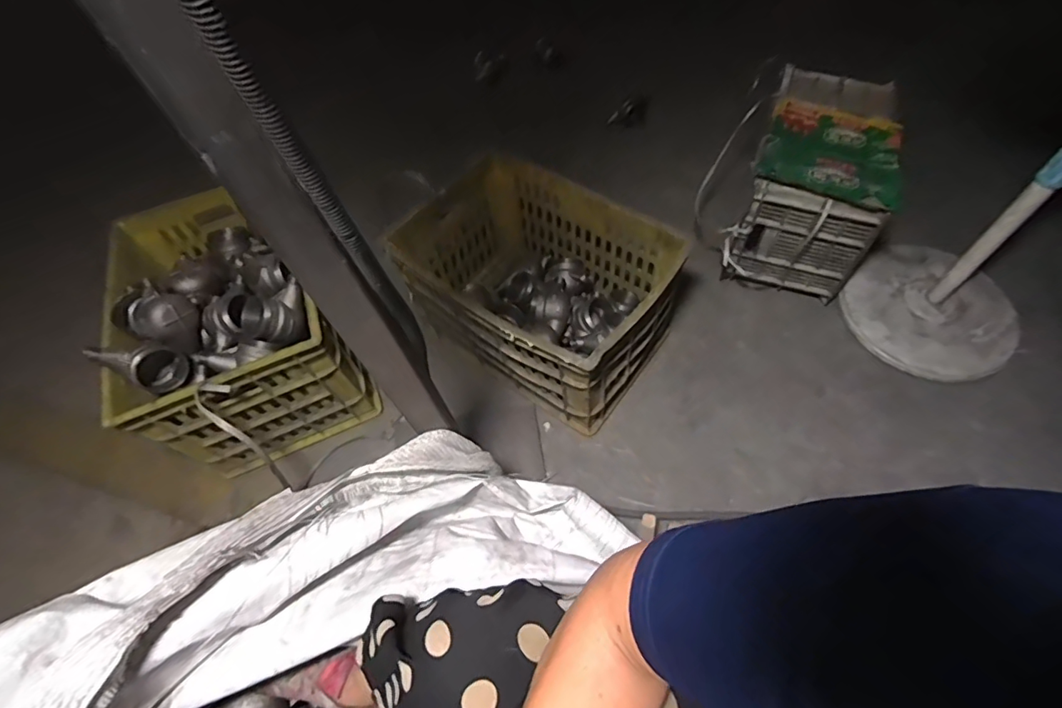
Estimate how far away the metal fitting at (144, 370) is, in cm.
86.4
